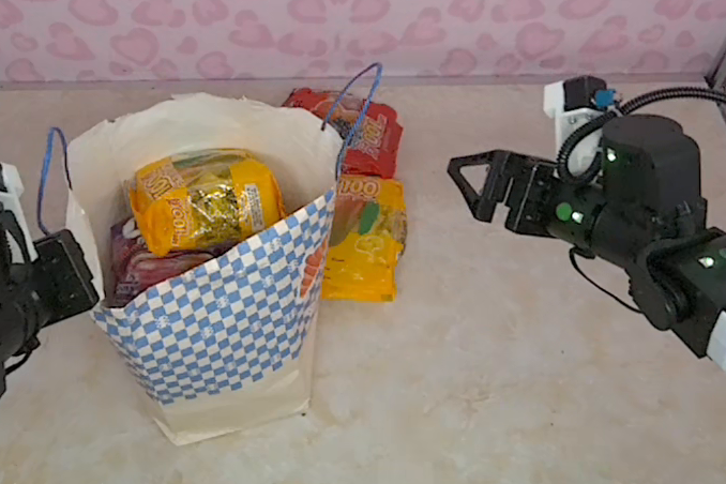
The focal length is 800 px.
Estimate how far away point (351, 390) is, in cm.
92.0
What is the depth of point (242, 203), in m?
0.83
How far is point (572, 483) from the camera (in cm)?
85.8
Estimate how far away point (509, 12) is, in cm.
117.7
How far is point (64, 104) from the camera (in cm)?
121.1
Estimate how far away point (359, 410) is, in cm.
91.0
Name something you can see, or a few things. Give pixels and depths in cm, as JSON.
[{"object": "purple Fox's candy bag", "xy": [133, 268], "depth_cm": 86.9}]
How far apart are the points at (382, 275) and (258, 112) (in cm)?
25.9
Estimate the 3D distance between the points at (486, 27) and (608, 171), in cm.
61.0
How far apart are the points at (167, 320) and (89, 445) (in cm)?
26.1
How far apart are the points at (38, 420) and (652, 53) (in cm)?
101.3
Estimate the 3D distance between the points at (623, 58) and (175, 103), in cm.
76.0
